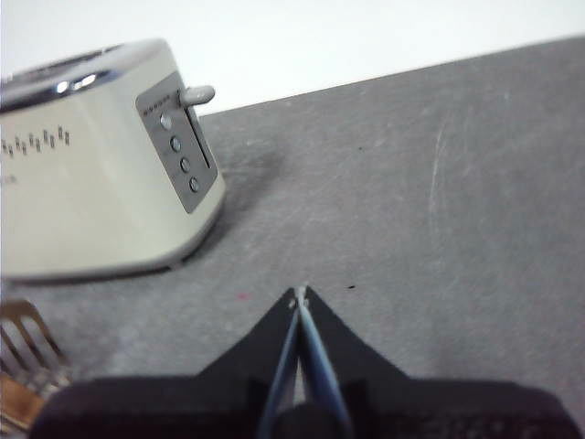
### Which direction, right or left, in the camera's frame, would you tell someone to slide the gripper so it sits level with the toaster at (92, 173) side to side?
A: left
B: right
A: left

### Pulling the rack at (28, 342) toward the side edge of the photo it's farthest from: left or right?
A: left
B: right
B: right

